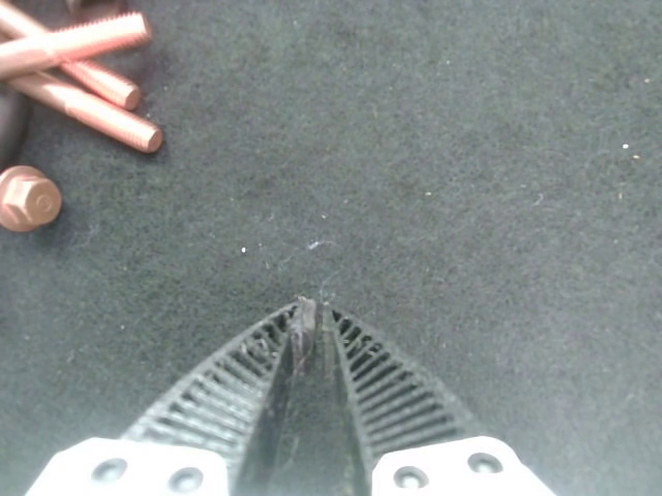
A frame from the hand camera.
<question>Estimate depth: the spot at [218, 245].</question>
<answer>Estimated at 14.9 cm.</answer>
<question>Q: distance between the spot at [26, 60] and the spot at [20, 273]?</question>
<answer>6.9 cm</answer>
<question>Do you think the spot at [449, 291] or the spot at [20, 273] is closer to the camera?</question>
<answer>That's the spot at [449, 291].</answer>
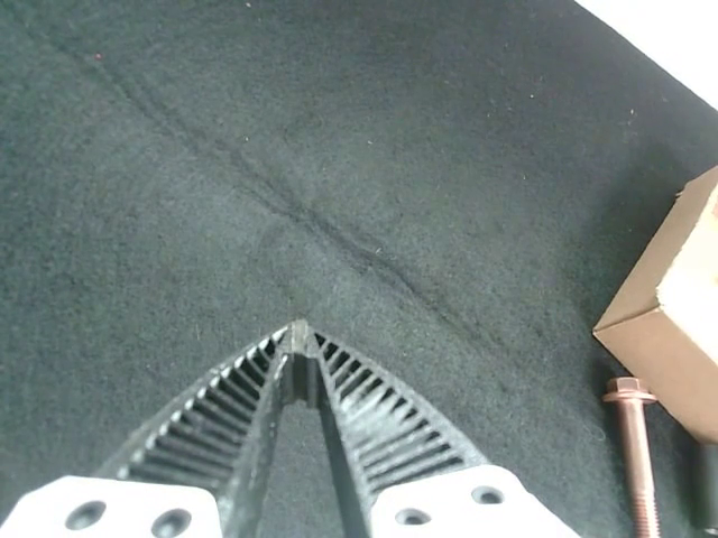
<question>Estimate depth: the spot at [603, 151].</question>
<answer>Estimated at 28.8 cm.</answer>
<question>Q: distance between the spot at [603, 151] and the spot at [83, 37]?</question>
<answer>26.4 cm</answer>
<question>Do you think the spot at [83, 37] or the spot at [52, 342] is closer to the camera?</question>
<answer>That's the spot at [52, 342].</answer>
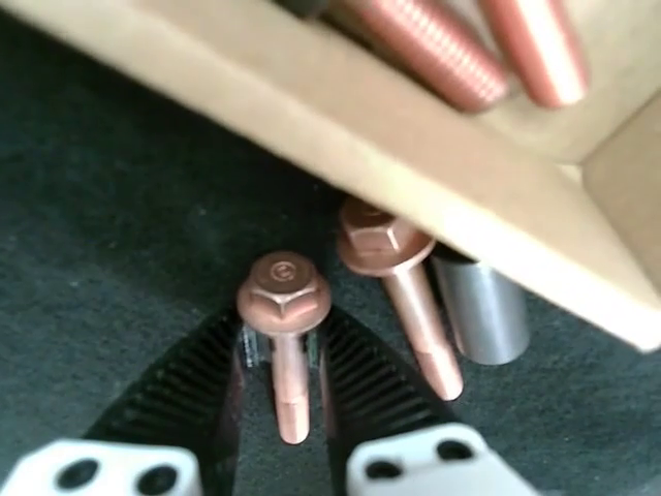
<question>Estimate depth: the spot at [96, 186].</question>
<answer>Estimated at 10.6 cm.</answer>
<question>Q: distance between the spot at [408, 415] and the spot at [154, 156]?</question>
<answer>7.3 cm</answer>
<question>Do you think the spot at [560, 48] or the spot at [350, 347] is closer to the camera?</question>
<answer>That's the spot at [560, 48].</answer>
